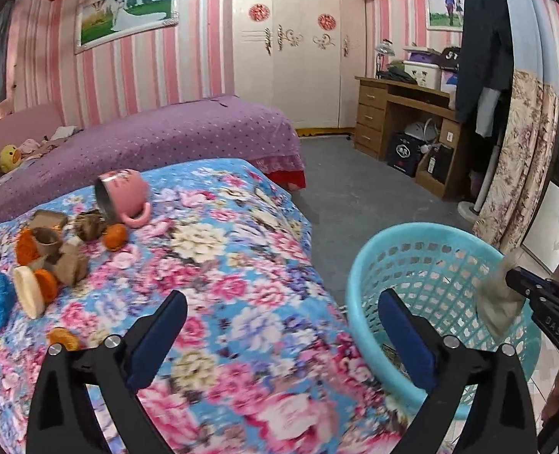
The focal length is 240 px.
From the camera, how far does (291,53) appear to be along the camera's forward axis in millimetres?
1947

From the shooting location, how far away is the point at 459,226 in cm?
111.5

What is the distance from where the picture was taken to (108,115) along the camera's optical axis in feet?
6.736

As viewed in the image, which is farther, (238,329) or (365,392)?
(238,329)

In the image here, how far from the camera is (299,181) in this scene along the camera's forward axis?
3.718 feet

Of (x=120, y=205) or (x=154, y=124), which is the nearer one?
(x=120, y=205)

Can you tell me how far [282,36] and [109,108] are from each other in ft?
6.915

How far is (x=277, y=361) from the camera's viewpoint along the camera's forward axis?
0.148m

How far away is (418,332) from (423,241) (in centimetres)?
25.2

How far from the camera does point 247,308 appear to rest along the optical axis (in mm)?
187

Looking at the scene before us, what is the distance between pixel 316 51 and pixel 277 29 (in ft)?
1.634

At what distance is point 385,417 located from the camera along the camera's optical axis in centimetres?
11.0

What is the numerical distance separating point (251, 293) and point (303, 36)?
8.644 ft

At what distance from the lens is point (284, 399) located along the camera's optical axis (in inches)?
4.95

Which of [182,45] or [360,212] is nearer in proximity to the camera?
[360,212]

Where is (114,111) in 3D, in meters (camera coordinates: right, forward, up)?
(-1.958, 2.066, 1.373)

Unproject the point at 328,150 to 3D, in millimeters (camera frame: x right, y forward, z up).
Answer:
(457, 2120, 719)
